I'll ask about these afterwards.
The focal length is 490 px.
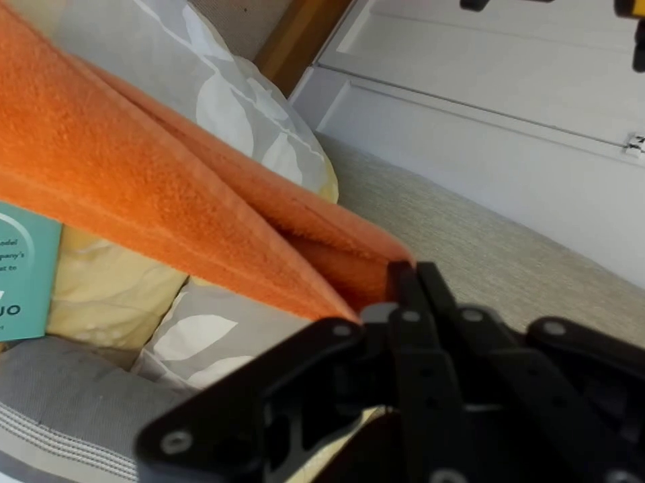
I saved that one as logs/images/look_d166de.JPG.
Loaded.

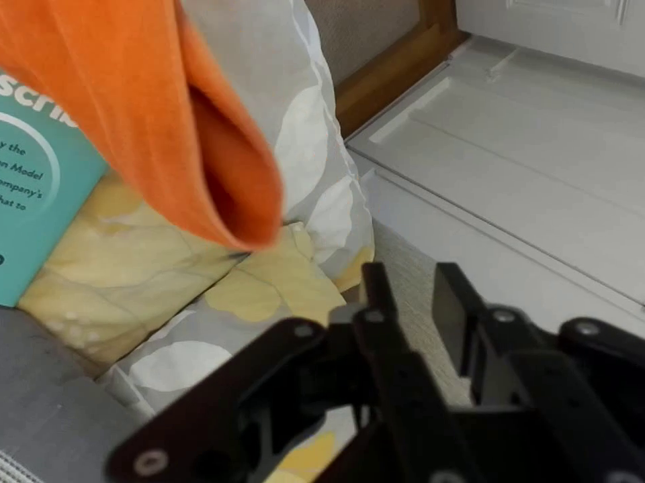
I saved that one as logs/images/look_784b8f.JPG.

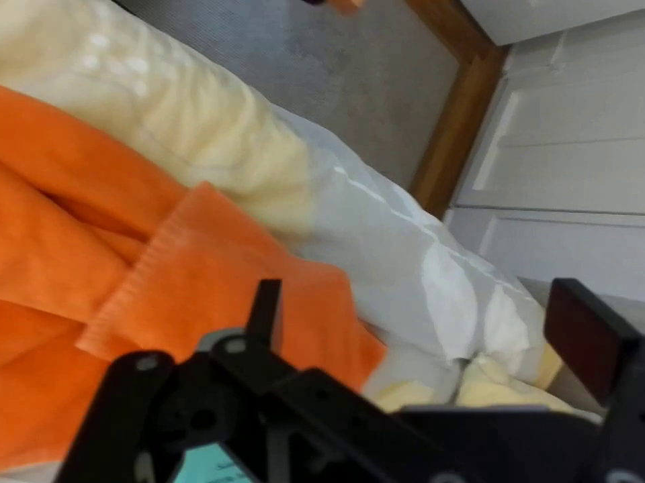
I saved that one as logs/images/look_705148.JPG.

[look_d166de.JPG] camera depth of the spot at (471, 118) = 125.0 cm.
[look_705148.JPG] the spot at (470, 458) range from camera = 8.3 cm.
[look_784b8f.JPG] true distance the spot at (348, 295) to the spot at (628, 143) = 97.2 cm.
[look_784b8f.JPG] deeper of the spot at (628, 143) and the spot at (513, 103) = The spot at (513, 103).
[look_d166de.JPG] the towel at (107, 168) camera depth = 16.6 cm.
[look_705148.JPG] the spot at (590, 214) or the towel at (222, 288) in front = The towel at (222, 288).
